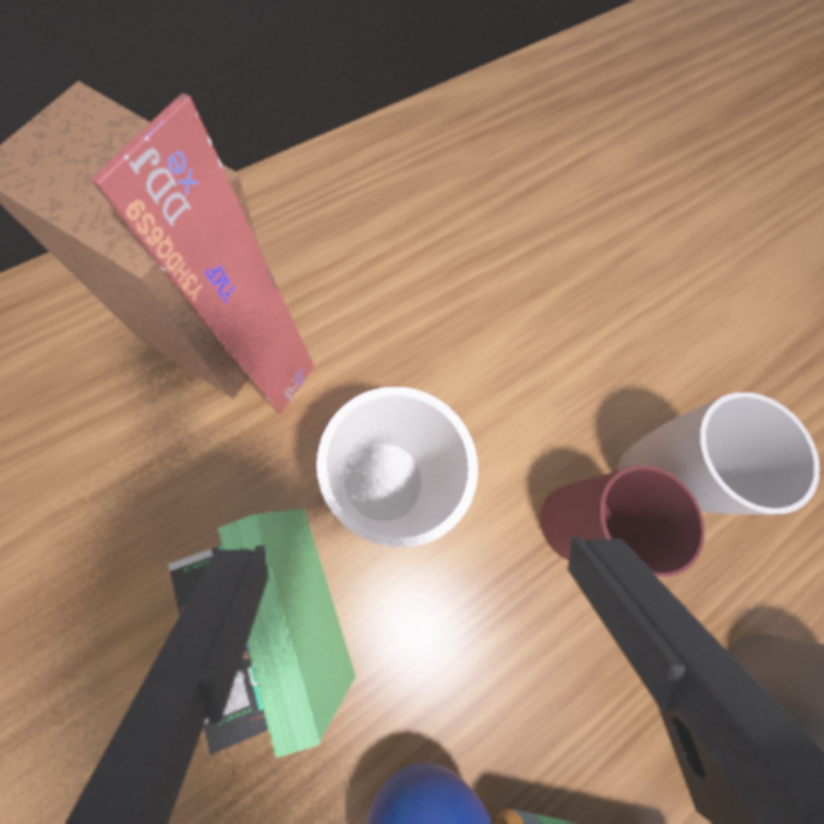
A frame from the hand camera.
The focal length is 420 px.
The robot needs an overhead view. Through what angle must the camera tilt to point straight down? 19 deg
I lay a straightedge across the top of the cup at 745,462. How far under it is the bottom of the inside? 3.3 in
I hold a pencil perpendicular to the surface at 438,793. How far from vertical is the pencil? 65 deg
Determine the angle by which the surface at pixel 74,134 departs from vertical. 90 deg
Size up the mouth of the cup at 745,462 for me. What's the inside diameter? 2.4 in
